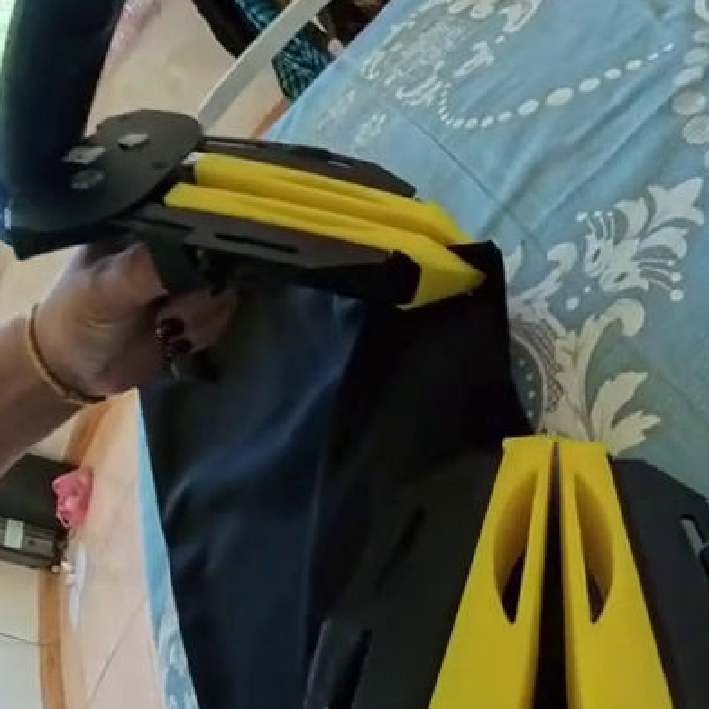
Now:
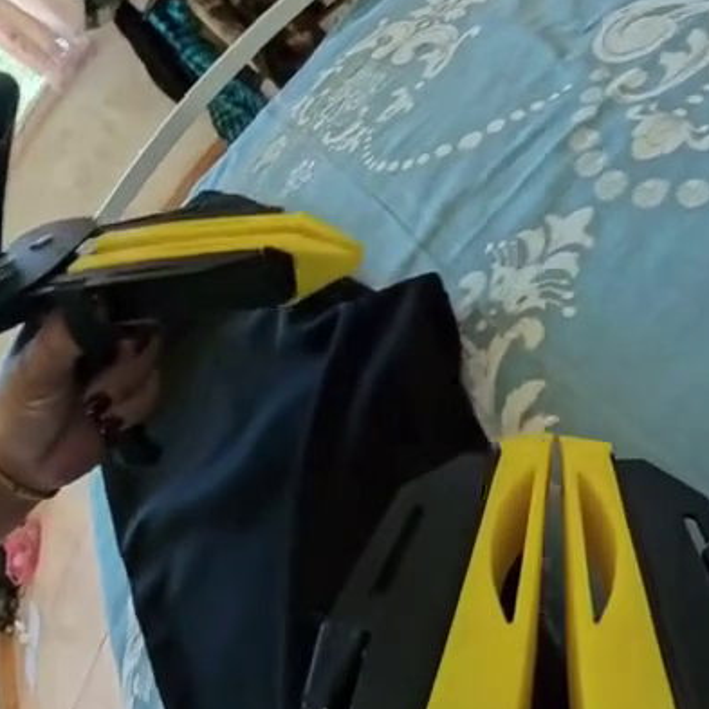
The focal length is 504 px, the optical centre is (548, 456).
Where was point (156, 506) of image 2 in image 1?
[199, 476]
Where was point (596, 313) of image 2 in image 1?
[708, 299]
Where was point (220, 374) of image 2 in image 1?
[274, 339]
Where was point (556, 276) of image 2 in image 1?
[660, 255]
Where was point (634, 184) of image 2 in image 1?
out of view
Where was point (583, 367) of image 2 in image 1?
[692, 361]
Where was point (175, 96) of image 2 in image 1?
[238, 52]
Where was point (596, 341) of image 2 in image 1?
[706, 334]
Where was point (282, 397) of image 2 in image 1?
[339, 370]
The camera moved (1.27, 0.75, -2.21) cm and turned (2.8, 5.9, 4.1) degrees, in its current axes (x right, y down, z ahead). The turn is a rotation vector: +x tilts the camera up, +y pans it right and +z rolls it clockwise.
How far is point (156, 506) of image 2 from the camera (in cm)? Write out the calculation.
Match in image 1: (199, 476)
Lens distortion: too large to triangulate
Depth ≈ 23.7 cm
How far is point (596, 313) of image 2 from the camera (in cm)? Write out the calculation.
Match in image 1: (708, 299)
Lens distortion: too large to triangulate
Depth ≈ 16.9 cm
